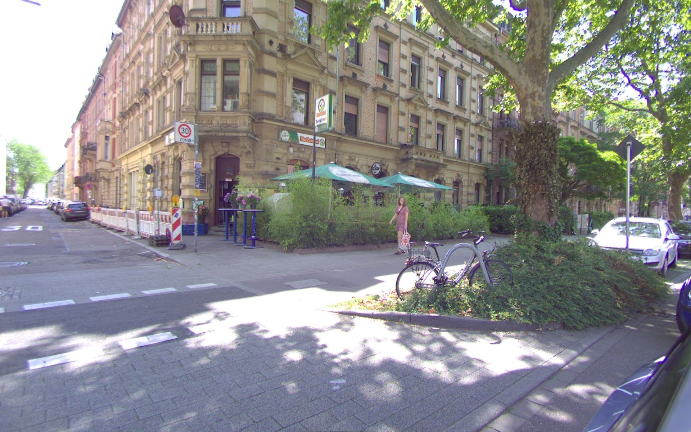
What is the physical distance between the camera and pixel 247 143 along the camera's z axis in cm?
1512

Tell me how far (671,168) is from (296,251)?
60.3 ft

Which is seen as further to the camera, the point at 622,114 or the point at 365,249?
the point at 622,114

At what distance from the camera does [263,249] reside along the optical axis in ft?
36.4

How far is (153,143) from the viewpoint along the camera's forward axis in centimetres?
2179

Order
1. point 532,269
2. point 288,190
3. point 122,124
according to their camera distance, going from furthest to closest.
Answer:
point 122,124, point 288,190, point 532,269

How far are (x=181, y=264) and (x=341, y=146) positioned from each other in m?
12.2

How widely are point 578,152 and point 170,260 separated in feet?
91.3

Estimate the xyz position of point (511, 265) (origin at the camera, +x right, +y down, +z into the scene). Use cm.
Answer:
(292, 88, 611)

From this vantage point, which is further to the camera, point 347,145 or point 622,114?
point 622,114

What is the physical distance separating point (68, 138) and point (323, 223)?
3563 inches

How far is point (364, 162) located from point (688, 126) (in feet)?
47.7

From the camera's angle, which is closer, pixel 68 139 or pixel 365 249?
pixel 365 249

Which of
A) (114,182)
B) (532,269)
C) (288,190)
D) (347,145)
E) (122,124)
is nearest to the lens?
(532,269)

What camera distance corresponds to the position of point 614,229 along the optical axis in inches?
446

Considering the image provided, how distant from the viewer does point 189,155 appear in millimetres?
16238

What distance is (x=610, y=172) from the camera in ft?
83.1

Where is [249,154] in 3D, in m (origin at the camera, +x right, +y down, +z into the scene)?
(-4.06, -2.45, 15.83)

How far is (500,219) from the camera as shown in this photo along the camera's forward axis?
19.8m

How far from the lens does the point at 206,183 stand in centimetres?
1609

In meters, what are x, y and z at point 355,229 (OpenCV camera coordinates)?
(0.49, 0.59, 12.11)

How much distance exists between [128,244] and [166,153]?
300 inches

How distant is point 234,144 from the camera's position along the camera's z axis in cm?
1607
